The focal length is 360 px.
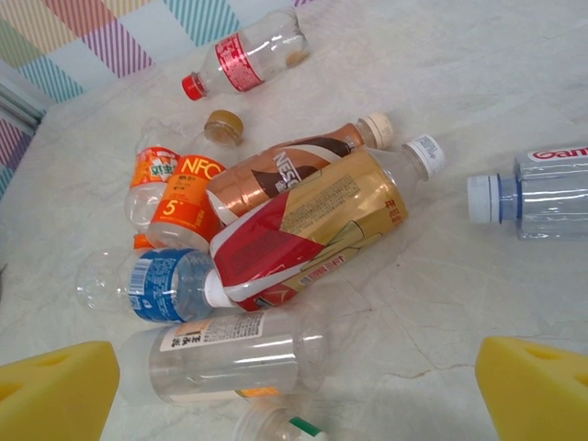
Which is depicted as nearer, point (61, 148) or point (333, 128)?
point (333, 128)

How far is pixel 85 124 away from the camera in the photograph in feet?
1.99

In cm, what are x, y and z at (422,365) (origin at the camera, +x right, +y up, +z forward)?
(8.7, -9.4, 23.5)

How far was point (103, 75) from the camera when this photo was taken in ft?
2.12

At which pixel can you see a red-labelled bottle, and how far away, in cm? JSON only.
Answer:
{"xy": [243, 60], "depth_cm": 40.4}

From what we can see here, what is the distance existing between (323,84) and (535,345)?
0.36m

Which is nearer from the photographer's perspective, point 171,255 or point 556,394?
point 556,394

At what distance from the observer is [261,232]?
0.845 feet

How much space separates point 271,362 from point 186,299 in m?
0.09

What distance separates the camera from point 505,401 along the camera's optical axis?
8.2cm

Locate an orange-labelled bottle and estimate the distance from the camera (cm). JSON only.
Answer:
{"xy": [184, 197], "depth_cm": 32.2}

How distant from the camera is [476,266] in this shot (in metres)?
0.25

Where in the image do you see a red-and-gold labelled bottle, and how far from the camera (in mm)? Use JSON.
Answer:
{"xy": [312, 225], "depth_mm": 246}

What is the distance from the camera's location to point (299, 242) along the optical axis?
24.7 centimetres

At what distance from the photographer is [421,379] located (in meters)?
0.23

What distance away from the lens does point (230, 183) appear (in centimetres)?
29.7

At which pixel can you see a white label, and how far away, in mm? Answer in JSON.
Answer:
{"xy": [213, 333], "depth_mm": 249}

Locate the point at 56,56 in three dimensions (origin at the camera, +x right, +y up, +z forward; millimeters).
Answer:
(-405, 287, 620)

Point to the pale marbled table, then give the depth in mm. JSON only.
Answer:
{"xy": [478, 55], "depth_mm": 330}

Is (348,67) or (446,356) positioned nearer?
(446,356)

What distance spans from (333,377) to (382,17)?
0.38 m
